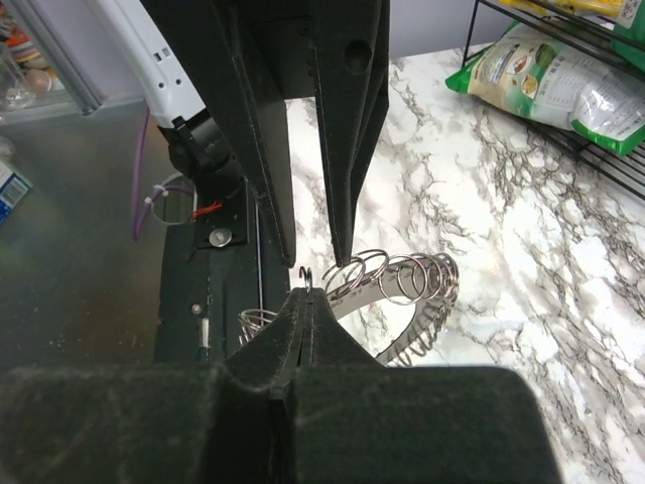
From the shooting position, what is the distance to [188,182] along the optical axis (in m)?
0.593

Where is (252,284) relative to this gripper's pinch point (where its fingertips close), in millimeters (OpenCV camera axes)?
(-83, 30, 337)

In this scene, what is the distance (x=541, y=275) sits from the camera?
45.4 centimetres

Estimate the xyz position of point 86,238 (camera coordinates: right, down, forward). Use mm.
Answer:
(-336, -8, 551)

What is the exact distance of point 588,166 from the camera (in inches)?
20.99

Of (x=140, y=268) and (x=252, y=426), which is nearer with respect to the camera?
(x=252, y=426)

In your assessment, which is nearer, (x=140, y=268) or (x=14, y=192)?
(x=140, y=268)

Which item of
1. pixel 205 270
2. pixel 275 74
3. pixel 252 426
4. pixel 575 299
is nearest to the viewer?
pixel 252 426

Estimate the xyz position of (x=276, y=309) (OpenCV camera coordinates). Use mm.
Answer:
(-57, 76, 467)

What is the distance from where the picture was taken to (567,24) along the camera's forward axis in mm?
462

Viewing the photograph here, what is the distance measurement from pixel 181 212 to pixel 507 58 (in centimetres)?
49.9

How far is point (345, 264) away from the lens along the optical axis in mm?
158

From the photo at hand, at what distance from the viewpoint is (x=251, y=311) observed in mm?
463

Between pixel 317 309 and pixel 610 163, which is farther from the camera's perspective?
pixel 610 163

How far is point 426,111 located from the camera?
0.626m

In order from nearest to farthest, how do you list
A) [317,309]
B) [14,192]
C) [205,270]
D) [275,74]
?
1. [317,309]
2. [275,74]
3. [205,270]
4. [14,192]

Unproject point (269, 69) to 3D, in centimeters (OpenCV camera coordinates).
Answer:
(-2.3, -7.1, 16.1)

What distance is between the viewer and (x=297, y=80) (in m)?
0.168

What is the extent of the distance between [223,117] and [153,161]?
0.557 m

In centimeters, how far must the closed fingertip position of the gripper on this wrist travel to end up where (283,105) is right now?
8.3

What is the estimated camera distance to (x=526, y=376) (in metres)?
0.397

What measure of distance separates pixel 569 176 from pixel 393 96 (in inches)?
11.58

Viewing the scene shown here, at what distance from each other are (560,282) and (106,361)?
1.731 ft

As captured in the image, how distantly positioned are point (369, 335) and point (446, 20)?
578mm

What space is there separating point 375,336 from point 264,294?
0.463 ft

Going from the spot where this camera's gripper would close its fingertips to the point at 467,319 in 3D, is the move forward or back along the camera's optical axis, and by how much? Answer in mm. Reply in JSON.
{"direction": "forward", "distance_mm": 287}

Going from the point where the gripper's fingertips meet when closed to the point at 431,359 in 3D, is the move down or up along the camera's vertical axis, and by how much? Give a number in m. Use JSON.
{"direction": "down", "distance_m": 0.102}
